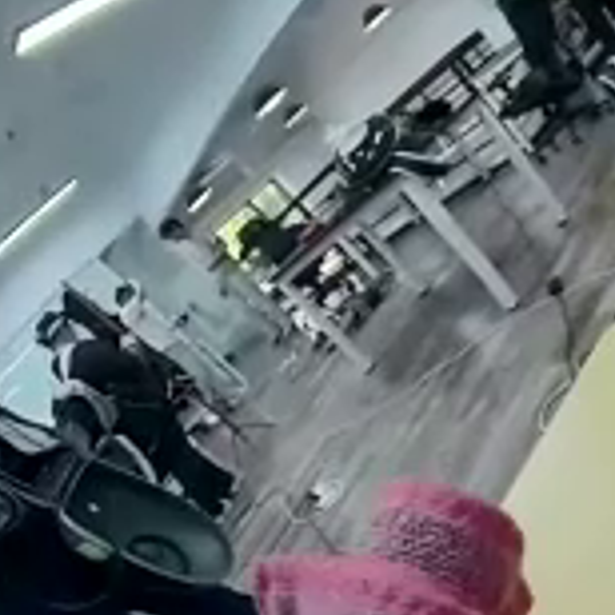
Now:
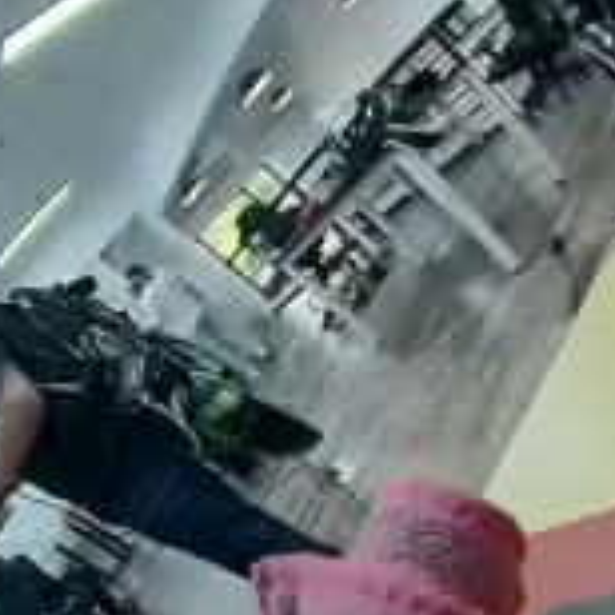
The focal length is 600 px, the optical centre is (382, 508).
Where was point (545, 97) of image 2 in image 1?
[554, 137]
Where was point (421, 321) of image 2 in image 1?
[413, 350]
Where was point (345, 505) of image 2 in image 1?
[321, 533]
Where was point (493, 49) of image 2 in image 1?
[507, 85]
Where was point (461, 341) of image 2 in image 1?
[451, 374]
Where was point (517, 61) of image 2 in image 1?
[530, 100]
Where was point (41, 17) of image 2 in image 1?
[62, 12]
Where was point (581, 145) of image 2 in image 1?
[587, 187]
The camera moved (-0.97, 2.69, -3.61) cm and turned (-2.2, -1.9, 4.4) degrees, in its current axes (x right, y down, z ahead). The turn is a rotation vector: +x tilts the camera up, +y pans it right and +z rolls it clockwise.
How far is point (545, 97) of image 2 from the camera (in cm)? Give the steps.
In image 1: (554, 137)
Lens distortion: too large to triangulate
Depth by eye ≈ 364.8 cm
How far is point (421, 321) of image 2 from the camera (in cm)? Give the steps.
In image 1: (413, 350)
Lens distortion: small
With the camera's turn undone = (413, 350) rotated by (2.2, 1.9, -4.4) degrees = (420, 322)
Shift in x = 420 - 421 = -1 px, too small to triangulate
Depth by eye ≈ 293.4 cm
